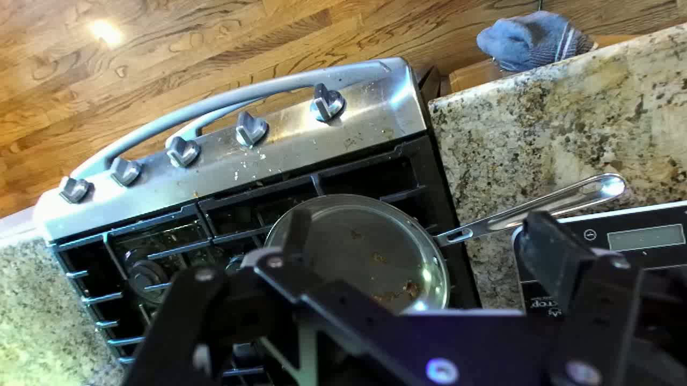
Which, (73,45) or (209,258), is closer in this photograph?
(209,258)

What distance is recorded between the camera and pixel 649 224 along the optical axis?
0.456 meters

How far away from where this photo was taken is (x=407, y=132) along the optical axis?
1.689 ft

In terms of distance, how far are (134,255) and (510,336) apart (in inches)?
28.65

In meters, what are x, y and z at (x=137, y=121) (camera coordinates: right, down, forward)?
(-0.902, -0.315, 1.701)

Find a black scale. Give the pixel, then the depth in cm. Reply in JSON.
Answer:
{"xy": [644, 235], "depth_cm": 46.1}

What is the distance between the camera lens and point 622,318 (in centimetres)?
8.7

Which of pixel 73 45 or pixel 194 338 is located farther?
pixel 73 45

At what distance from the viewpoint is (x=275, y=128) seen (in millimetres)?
584

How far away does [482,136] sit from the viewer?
0.510 m

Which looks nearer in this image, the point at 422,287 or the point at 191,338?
the point at 191,338

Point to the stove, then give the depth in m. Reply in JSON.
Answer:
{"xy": [230, 166], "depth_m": 0.589}

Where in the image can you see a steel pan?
[353, 241]

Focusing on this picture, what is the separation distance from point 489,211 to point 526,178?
6.5cm

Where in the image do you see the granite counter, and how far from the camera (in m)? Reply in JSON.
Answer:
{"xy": [536, 123], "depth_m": 0.489}

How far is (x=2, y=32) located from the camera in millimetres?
1709

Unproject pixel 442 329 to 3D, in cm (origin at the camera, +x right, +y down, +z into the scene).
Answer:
(2.2, 3.1, 9.0)

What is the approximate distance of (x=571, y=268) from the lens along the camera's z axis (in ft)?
0.419

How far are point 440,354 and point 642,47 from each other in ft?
1.692

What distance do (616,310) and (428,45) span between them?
1.367 m

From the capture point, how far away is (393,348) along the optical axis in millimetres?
74
